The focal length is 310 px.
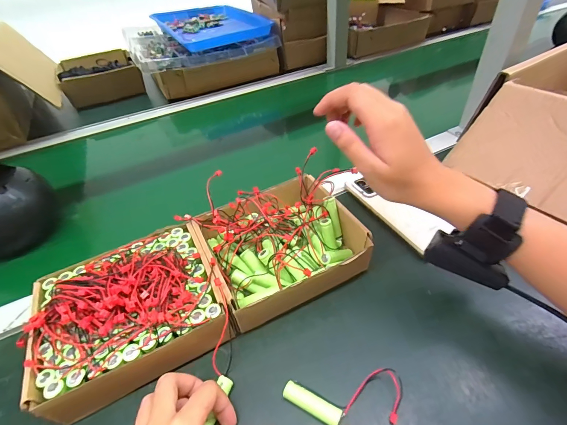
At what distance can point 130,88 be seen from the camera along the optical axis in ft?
2.571

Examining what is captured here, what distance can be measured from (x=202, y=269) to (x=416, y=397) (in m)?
0.226

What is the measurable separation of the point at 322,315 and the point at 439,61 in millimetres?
1031

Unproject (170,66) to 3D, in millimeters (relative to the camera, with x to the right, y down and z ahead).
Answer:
(-263, -342, 730)

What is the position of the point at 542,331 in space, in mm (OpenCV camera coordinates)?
(248, 114, 291)

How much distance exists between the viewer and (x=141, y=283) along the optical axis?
0.975 ft

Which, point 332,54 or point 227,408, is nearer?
point 227,408

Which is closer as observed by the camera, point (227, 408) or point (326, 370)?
point (227, 408)

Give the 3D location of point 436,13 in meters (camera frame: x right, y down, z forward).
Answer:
(0.498, -0.647, 0.998)

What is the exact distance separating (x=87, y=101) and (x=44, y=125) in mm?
158

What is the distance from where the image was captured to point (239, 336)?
31.7cm

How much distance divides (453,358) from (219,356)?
0.220m

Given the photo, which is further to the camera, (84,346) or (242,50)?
(242,50)

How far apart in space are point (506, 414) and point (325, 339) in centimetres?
15.5

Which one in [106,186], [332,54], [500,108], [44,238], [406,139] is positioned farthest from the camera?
[332,54]

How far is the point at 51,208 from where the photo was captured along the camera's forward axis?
1.520 ft

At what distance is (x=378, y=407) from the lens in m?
0.260

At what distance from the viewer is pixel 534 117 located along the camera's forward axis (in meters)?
0.375

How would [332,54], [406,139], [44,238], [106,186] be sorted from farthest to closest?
[332,54], [106,186], [44,238], [406,139]

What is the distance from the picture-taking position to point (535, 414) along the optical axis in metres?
0.248

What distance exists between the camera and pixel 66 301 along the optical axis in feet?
0.915

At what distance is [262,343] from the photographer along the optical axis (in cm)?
30.7

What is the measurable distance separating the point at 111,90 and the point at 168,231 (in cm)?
58.8
